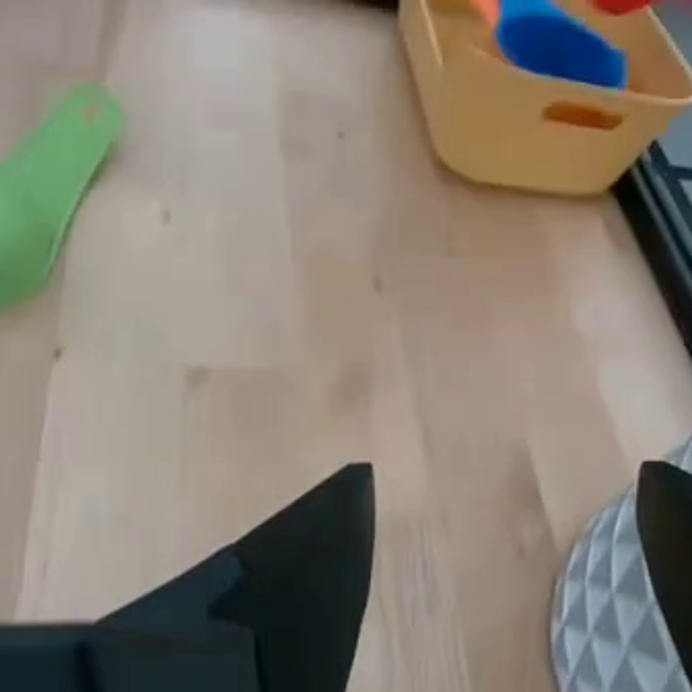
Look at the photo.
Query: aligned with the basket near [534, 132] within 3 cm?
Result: no
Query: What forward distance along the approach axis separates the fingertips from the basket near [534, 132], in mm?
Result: It's 273 mm.
